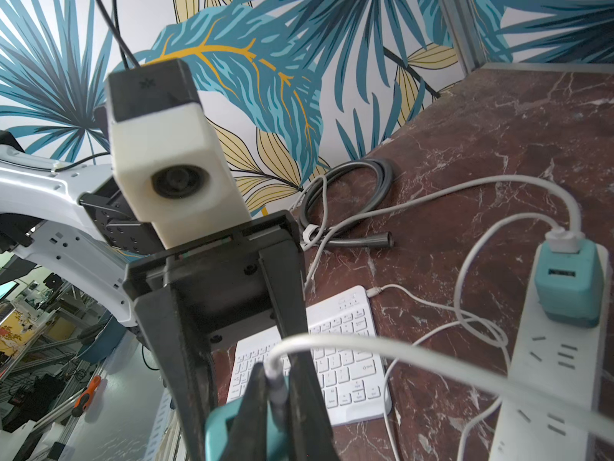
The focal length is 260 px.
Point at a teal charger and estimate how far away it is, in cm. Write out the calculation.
Position in the image: (570, 277)
Edges: (563, 323), (573, 253)
Size in the image = √((573 − 563)² + (323 − 253)²) = 71 px
Actual size ≈ 5.0 cm
Distance from the camera = focal length × actual size / size in the image = 260 × 5.0 / 71 = 18.3 cm
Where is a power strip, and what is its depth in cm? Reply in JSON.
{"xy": [557, 354], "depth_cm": 18.5}
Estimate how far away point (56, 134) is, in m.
0.624
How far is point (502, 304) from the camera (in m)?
0.246
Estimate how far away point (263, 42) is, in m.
0.548
